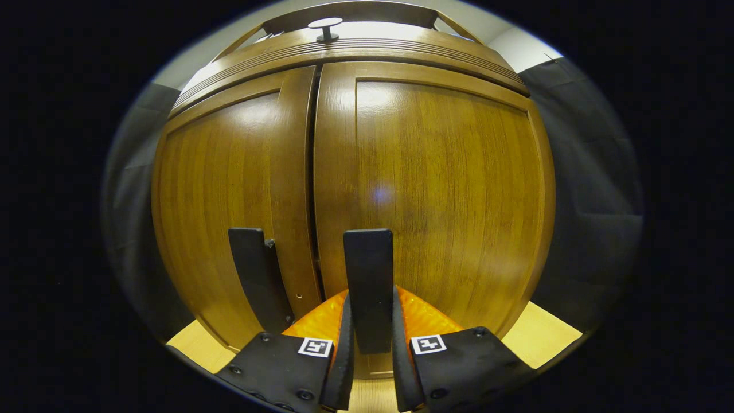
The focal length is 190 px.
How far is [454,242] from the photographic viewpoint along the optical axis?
151 mm

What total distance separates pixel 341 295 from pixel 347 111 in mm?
163

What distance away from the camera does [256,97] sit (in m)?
0.12

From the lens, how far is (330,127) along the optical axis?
0.415 feet

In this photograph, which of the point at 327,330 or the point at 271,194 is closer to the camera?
the point at 327,330

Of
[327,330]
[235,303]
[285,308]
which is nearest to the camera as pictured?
[327,330]

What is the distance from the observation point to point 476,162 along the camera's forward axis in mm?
141

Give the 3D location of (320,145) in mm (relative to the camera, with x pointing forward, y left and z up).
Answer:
(127, 36, 56)

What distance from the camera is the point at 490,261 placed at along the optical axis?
0.505 feet

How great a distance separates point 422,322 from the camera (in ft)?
0.27

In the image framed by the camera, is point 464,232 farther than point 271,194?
Yes

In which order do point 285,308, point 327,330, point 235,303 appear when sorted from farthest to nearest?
point 235,303, point 285,308, point 327,330

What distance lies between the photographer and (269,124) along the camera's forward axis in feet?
0.41

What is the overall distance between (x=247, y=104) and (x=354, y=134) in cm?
12.1

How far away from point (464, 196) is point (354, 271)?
11.6 centimetres

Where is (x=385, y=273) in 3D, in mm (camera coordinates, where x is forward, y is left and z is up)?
(109, -11, -45)

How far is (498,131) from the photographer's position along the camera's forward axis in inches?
5.39

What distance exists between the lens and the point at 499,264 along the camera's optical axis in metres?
0.15

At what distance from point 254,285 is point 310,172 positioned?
104 mm

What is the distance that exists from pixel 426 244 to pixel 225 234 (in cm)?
18.4

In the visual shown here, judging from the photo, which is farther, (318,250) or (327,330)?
(318,250)

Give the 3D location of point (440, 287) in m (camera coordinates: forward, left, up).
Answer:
(0.155, -0.071, -0.085)

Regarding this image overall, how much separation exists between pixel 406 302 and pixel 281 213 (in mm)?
116
